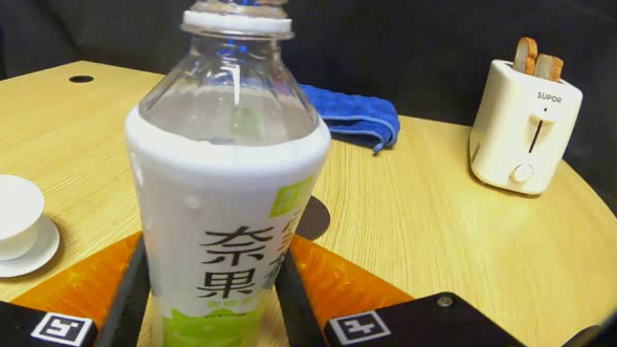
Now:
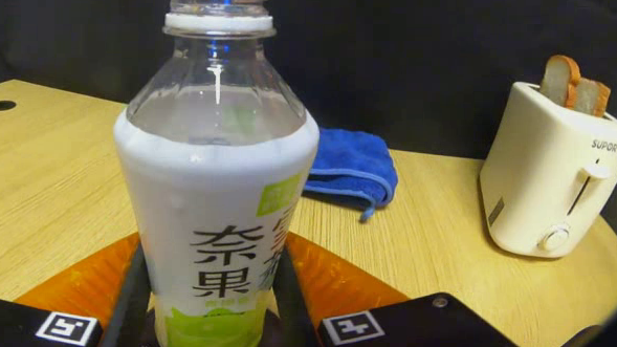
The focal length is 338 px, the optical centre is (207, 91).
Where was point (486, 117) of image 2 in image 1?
[475, 93]
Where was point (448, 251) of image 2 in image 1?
[443, 187]
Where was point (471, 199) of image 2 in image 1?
[462, 153]
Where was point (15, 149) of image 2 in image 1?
[99, 108]
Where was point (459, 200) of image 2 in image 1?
[452, 153]
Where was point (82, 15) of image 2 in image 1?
[151, 6]
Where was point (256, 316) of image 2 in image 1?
moved
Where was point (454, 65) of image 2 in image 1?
[443, 47]
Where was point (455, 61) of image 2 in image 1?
[444, 44]
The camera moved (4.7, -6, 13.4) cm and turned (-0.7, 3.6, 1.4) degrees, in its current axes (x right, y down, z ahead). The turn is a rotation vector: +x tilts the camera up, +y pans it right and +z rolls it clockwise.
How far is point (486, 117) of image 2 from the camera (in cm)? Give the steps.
Match in image 1: (475, 93)
Lens distortion: too large to triangulate
Estimated depth ≈ 34.1 cm
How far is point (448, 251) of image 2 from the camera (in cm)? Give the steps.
Match in image 1: (443, 187)
Lens distortion: too large to triangulate
Estimated depth ≈ 22.3 cm
